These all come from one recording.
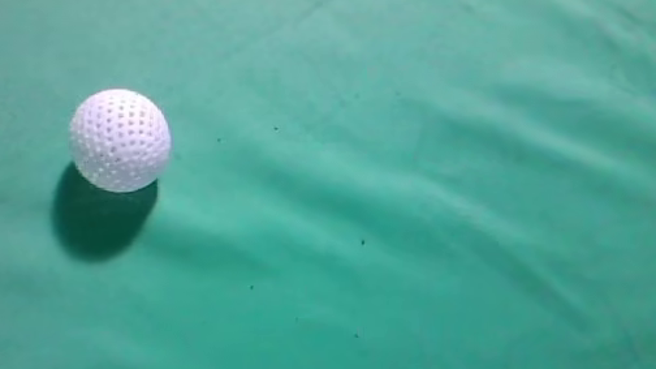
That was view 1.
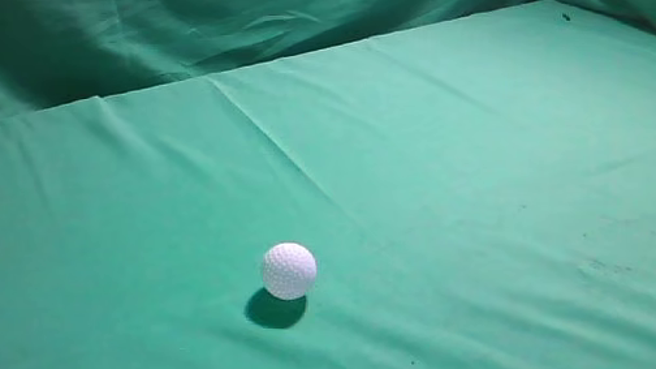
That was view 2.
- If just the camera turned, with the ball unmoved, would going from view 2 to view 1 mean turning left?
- No
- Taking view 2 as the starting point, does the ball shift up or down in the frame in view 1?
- Up
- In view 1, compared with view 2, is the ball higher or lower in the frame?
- Higher
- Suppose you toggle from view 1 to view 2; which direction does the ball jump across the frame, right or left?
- Right
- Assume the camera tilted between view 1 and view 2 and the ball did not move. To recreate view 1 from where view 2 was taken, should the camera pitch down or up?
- Down
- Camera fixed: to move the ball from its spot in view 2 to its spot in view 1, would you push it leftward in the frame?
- Yes
